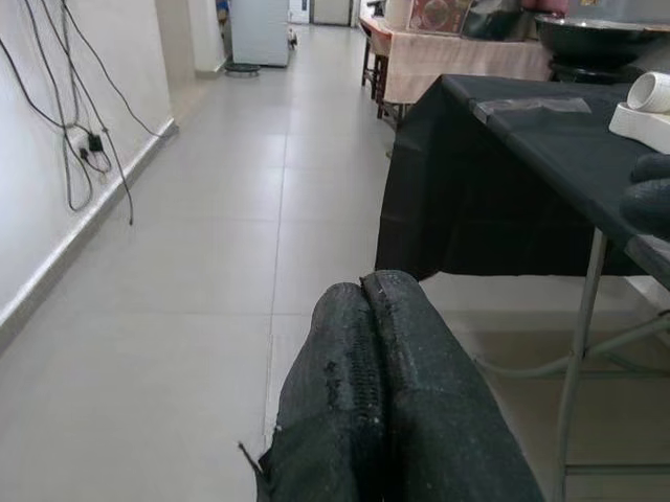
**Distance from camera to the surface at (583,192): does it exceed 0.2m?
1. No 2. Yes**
2

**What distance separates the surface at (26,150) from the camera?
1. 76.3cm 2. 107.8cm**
2

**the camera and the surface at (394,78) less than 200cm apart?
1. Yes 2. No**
1

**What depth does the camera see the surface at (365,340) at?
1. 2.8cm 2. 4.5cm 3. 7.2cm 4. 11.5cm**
3

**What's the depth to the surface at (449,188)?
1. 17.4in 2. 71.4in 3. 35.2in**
3

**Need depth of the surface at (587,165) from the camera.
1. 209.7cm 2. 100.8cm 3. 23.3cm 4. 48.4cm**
4

